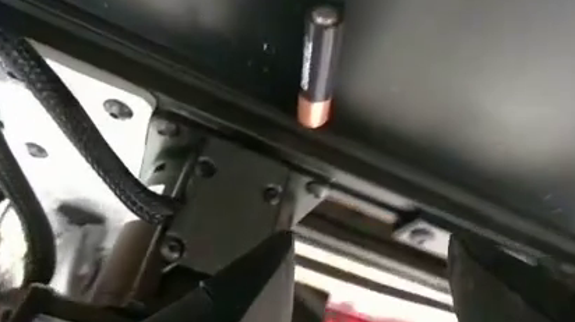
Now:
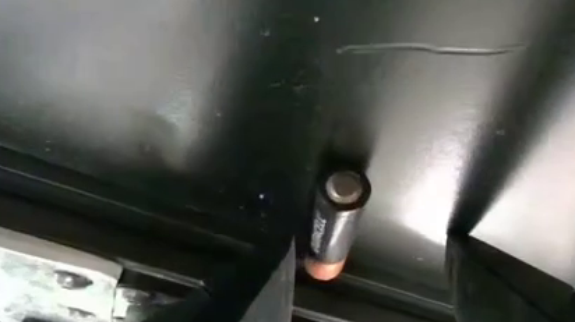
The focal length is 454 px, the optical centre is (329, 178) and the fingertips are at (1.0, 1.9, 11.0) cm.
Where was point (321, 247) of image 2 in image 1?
[309, 81]
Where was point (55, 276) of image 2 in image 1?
[106, 105]
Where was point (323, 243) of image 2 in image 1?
[311, 75]
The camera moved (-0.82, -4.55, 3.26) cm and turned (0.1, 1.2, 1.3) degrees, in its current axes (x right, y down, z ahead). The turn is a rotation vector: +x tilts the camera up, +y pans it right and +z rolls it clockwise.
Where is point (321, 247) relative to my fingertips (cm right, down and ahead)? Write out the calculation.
In image 1: (309, 81)
Lens distortion: small
Corrected for the turn = (309, 81) rotated by (-0.1, -1.2, -1.3) degrees = (297, 82)
Shift in y = 82 - 247 = -165 px
Pixels from centre = 82 - 178 = -96 px
Depth = (focal length * move down - pixels from centre * move ahead) / shift = (454 * (-4.55) - (-96) * 3.26) / (-165) = (-2065.7 - (-312.96)) / (-165) = -1752.74 / (-165) = 10.6 cm
Right of the camera = (x - centre x) * depth / focal length = (321 - 329) * 10.6 / 454 = -0.2 cm
Down from the camera = (y - centre y) * depth / focal length = (247 - 178) * 10.6 / 454 = 1.6 cm
From the fingertips = (right, down, depth) - fingertips = (-0.2, 1.6, 10.6) - (1.0, 1.9, 11.0) = (-1.2, -0.3, -0.4) cm
Between the fingers? yes
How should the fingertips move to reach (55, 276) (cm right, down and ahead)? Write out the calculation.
In image 1: (106, 105)
Lens distortion: small
Corrected for the turn = (106, 105) rotated by (-0.1, -1.2, -1.3) degrees = (93, 110)
Shift in y = 110 - 276 = -166 px
Pixels from centre = 110 - 178 = -68 px
Depth = (focal length * move down - pixels from centre * move ahead) / shift = (454 * (-4.55) - (-68) * 3.26) / (-166) = (-2065.7 - (-221.68)) / (-166) = -1844.02 / (-166) = 11.1 cm
Right of the camera = (x - centre x) * depth / focal length = (55 - 329) * 11.1 / 454 = -6.7 cm
Down from the camera = (y - centre y) * depth / focal length = (276 - 178) * 11.1 / 454 = 2.4 cm
From the fingertips = (right, down, depth) - fingertips = (-6.7, 2.4, 11.1) - (1.0, 1.9, 11.0) = (-7.7, 0.5, 0.1) cm
Between the fingers? no
